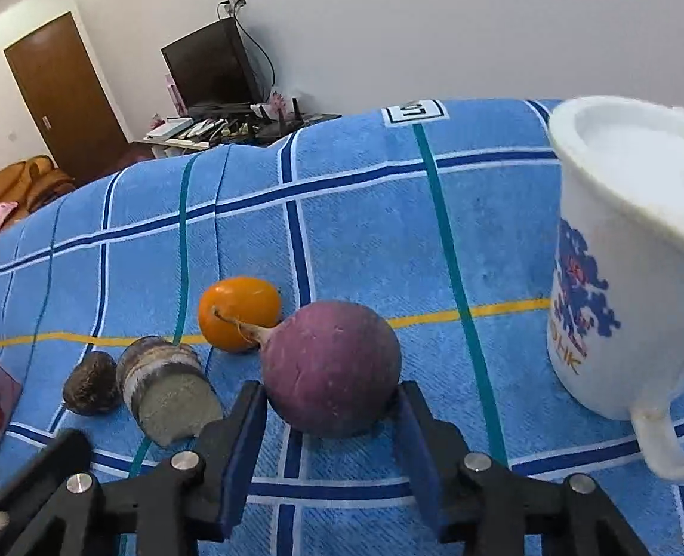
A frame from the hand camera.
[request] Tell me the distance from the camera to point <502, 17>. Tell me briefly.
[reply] About 0.734 m.
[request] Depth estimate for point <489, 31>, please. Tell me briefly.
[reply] Around 0.793 m.
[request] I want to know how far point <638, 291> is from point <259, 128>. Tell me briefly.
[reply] Roughly 1.497 m in a straight line.
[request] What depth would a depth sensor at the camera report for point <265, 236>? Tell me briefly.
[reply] Looks like 0.199 m.
